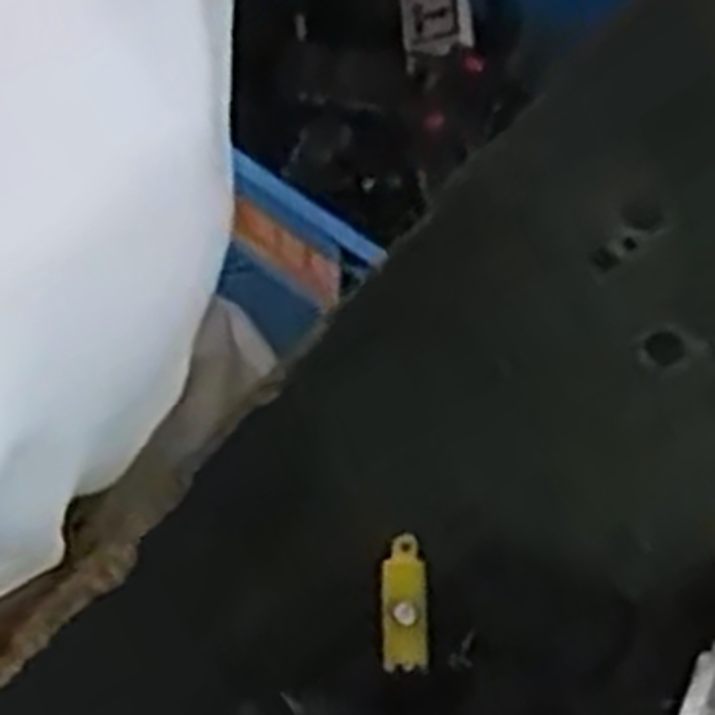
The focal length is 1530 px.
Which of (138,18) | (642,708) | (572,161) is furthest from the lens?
(572,161)

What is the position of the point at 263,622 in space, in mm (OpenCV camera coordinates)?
(-22, 61, 347)

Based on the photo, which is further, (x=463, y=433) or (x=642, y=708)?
(x=463, y=433)

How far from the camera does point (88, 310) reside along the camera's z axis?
0.259 m

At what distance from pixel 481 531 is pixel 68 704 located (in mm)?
102

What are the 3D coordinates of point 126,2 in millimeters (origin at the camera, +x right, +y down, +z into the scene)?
(-36, -55, 238)

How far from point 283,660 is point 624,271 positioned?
0.481ft

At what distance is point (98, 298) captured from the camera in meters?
0.259

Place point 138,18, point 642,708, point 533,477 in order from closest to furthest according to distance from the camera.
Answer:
point 138,18 → point 642,708 → point 533,477

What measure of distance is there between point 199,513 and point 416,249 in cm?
9.9

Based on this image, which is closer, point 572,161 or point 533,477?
point 533,477

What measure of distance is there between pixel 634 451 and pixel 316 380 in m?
0.081

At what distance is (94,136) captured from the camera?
0.798 ft

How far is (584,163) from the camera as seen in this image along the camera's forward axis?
0.436m

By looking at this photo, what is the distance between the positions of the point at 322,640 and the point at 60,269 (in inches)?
5.02

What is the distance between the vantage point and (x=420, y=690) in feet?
1.088

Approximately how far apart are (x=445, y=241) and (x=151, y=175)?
172 mm

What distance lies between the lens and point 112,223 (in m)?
0.253

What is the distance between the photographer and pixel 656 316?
40.3 cm

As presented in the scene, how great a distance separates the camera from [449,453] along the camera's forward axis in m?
0.373

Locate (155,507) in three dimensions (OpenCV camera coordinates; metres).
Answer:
(-0.048, 0.036, 0.365)

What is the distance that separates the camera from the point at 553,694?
328 mm
